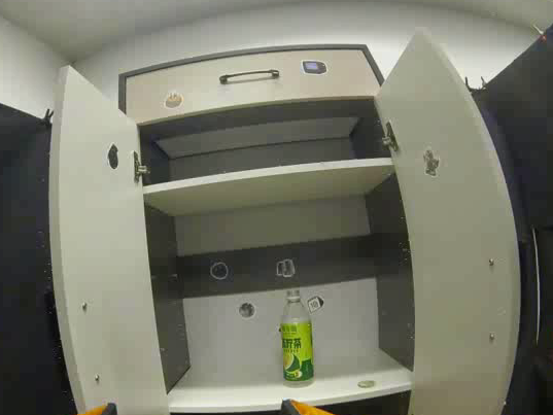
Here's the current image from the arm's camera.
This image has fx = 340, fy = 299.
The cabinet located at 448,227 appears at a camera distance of 42.5 cm.
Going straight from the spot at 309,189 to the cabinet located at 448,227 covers 33.6 cm.
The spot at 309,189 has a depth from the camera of 70.6 cm.
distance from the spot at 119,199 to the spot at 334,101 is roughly 43.5 cm
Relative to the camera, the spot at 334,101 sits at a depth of 61.0 cm.
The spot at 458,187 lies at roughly 39.2 cm from the camera.
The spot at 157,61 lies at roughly 163.0 cm from the camera.
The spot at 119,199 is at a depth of 44.4 cm.
